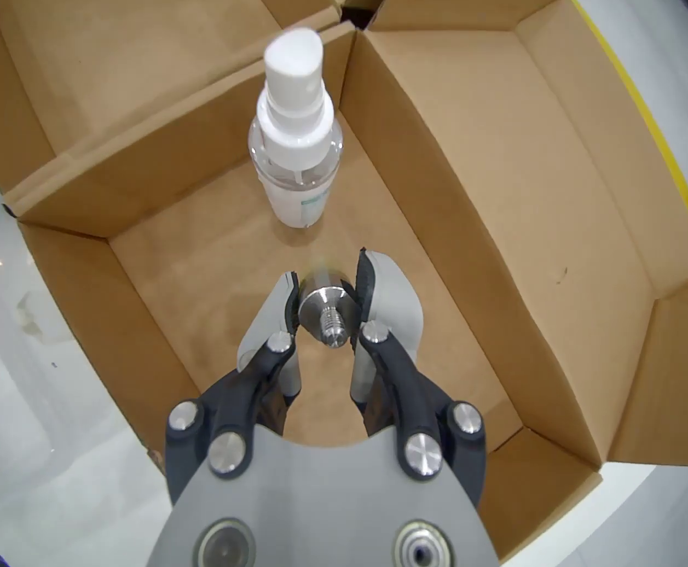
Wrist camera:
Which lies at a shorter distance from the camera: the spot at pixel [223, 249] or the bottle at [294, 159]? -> The bottle at [294, 159]
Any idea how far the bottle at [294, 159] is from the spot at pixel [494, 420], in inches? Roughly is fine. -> ~10 in
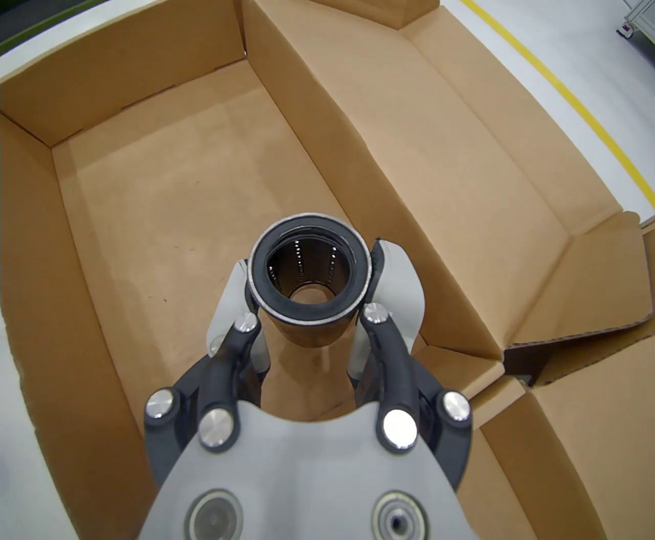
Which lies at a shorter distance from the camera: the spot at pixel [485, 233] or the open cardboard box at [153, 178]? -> The spot at pixel [485, 233]
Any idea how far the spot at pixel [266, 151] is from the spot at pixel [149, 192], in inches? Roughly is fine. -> ~4 in
